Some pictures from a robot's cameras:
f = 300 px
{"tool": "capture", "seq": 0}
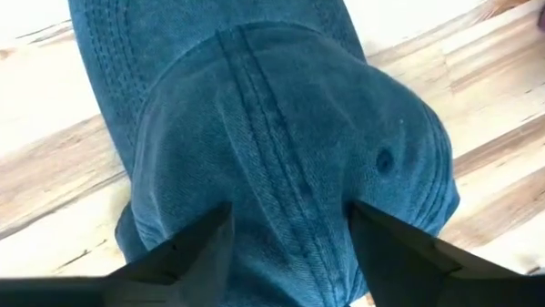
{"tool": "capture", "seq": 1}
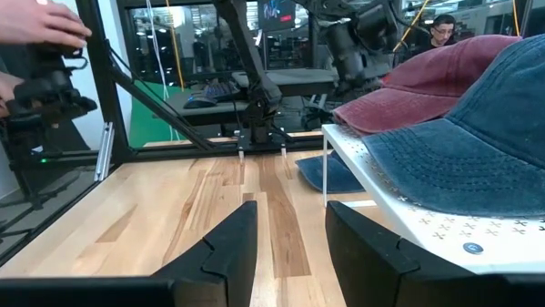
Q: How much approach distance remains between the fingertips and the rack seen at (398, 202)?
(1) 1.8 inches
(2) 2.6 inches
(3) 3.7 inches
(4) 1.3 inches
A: (3) 3.7 inches
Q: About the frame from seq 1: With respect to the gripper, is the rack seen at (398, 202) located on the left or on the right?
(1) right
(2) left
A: (1) right
